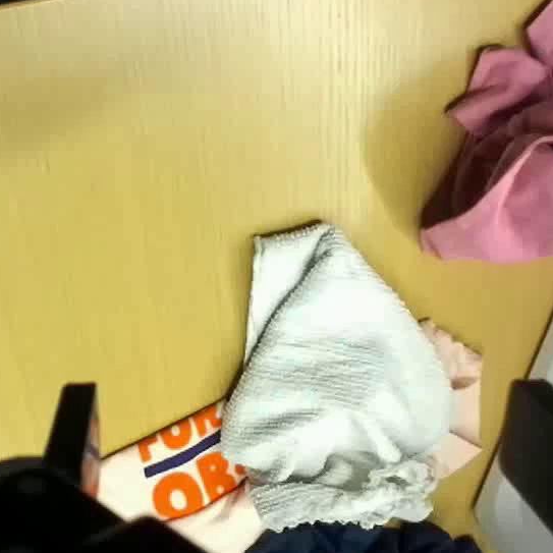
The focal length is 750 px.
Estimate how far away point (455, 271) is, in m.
0.64
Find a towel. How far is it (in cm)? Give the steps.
Position in the image: (337, 409)
Edges: (317, 520), (365, 261)
Size in the image = √((365 − 317)² + (520 − 261)²) = 263 px
True size ≈ 22.7 cm
Distance from the camera = focal length × true size / size in the image = 750 × 22.7 / 263 = 64.7 cm
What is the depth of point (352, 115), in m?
0.55
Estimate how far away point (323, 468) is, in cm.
64.5
